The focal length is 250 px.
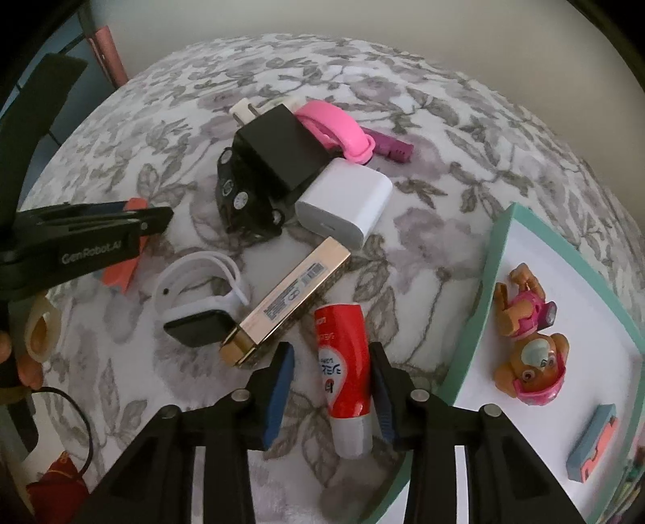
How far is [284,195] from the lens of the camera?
0.14 metres

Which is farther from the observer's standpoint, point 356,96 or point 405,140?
point 356,96

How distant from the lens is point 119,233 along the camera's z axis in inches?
3.28

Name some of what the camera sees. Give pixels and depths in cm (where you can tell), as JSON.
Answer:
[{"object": "tape roll", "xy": [38, 335]}, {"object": "teal tray", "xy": [467, 339], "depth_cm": 11.0}, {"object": "red glue stick", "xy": [342, 363], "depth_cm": 10.3}, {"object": "white smartwatch", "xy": [197, 306], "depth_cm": 10.3}]

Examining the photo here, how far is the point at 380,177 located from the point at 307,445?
0.15 meters

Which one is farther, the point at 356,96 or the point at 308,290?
the point at 356,96

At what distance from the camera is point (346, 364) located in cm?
10.2

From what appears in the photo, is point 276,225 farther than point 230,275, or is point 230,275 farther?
point 276,225

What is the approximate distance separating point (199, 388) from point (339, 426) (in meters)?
0.08

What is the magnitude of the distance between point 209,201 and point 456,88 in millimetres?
330

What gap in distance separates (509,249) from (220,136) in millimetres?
258

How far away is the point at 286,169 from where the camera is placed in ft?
0.43

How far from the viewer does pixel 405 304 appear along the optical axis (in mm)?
134

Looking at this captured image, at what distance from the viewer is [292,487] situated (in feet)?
0.34

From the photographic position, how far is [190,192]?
6.48 inches

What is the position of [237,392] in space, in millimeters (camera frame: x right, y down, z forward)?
(-31, 37, 76)

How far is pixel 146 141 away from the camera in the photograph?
7.81 inches

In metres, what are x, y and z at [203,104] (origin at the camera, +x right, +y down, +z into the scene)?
(-0.149, -0.216, 0.213)
